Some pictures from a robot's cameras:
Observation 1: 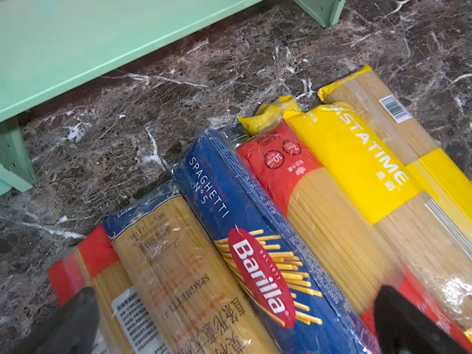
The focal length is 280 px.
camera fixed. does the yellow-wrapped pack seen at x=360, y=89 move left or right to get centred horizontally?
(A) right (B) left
B
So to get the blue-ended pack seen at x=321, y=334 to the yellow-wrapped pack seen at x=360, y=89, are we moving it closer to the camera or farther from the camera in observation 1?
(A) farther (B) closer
A
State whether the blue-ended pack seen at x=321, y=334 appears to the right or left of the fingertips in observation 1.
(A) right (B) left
A
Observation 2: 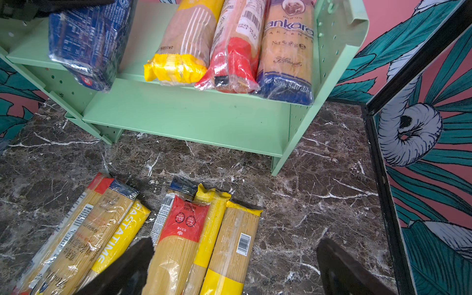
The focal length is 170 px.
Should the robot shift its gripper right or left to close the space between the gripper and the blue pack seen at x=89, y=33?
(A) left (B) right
A
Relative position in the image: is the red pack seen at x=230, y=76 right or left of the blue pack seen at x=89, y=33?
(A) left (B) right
B
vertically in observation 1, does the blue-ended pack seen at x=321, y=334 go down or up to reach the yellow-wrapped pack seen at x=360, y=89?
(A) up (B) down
A
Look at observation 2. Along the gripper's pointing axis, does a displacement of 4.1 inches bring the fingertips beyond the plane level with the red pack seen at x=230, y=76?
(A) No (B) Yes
A
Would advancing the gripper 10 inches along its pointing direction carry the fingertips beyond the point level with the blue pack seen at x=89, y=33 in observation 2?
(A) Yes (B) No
A
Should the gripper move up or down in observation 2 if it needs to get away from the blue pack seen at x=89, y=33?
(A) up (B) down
B
